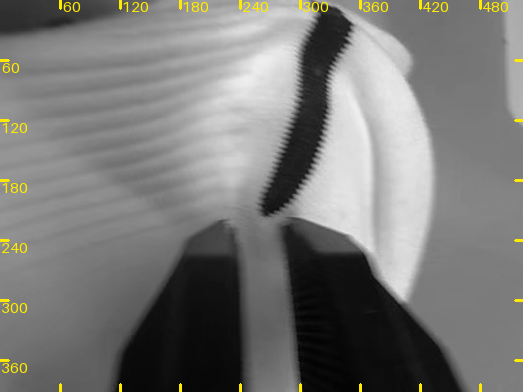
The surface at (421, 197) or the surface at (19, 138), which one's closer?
The surface at (19, 138)
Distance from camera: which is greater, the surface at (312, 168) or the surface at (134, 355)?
The surface at (312, 168)
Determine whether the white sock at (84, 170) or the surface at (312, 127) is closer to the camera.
The white sock at (84, 170)
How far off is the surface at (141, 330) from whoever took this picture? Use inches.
~2.7 inches
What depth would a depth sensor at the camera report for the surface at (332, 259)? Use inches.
~3.1 inches
